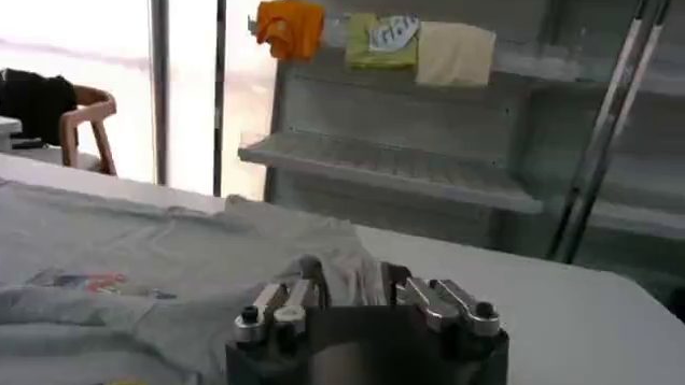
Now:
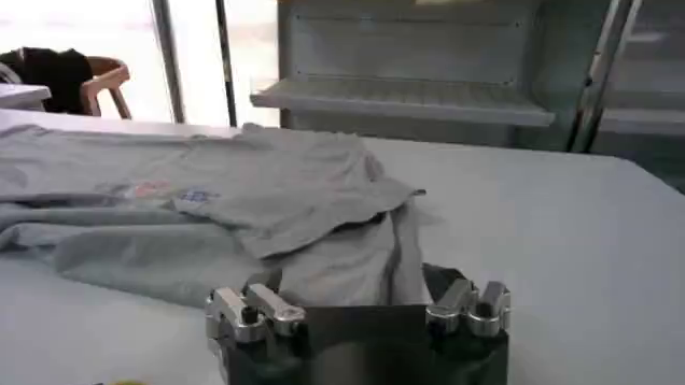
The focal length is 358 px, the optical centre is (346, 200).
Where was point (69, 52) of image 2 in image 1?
[56, 78]
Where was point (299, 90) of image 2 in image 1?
[290, 149]
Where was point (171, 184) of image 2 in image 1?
[132, 277]
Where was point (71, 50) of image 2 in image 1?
[58, 76]
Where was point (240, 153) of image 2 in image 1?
[220, 235]
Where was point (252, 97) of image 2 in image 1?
[240, 150]
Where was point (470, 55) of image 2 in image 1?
[461, 132]
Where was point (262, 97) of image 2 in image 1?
[250, 151]
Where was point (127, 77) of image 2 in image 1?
[113, 111]
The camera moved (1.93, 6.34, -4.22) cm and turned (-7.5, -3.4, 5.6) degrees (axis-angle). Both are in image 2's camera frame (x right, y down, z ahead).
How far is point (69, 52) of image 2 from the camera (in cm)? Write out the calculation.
Match in image 1: (56, 78)
Lens distortion: small
With the camera's turn undone = (56, 78) rotated by (7.5, 3.4, -5.6) degrees = (64, 59)
Shift in y = 59 - 52 = 7 px, too small to triangulate
Depth by eye ≈ 165.8 cm
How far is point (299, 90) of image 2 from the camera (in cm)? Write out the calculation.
Match in image 1: (290, 149)
Lens distortion: small
With the camera's turn undone = (290, 149) rotated by (7.5, 3.4, -5.6) degrees = (303, 106)
Shift in y = 106 - 90 = 16 px
Pixels from centre = 106 - 200 = -94 px
Depth = (focal length × move down - pixels from centre × move ahead) / shift = (358 × 6.34 - (-94) × (-4.22)) / 16 = (2269.72 - 396.68) / 16 = 1873.04 / 16 = 117.1 cm
